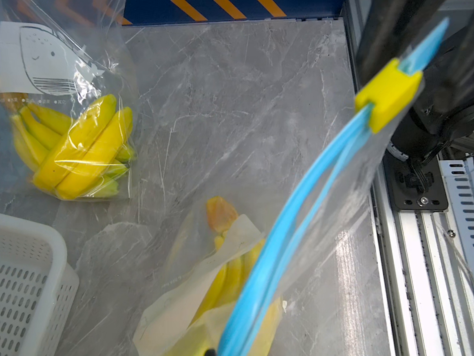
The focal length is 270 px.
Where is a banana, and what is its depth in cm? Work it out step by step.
Location: (94, 163)
Edges: (64, 199), (132, 115)
Size in the image = √((132 - 64)² + (199 - 115)²) = 108 px
True size ≈ 14.5 cm
Distance = focal length × true size / size in the image = 270 × 14.5 / 108 = 36.2 cm
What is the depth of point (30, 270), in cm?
38.3
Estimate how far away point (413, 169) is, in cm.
38.1
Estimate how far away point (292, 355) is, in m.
0.33
